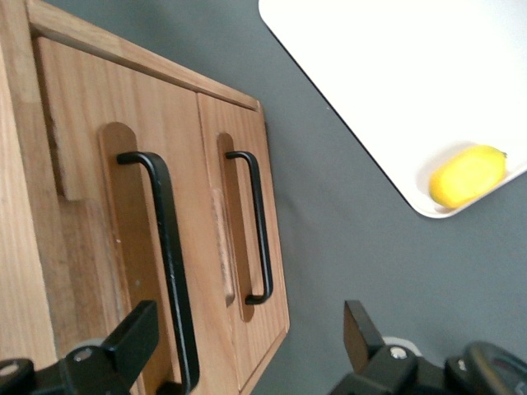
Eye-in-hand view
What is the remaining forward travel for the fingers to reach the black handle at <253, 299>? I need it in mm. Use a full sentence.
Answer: Projected onto the approach axis, the distance from the fingertips to the black handle at <253, 299> comes to 185mm.
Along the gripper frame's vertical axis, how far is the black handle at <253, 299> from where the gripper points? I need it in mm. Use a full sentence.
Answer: The gripper's vertical error to the black handle at <253, 299>, expressed in its own frame, is 84mm down.
